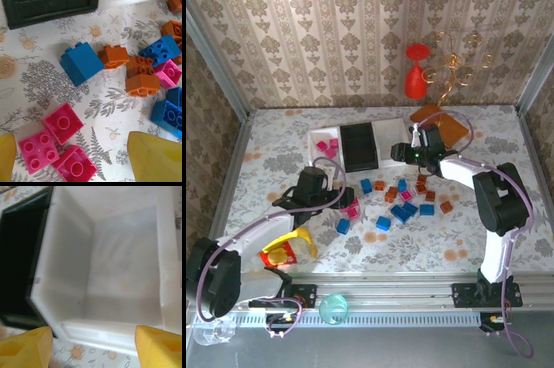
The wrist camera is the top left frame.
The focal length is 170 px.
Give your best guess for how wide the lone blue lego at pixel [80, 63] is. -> 44 millimetres
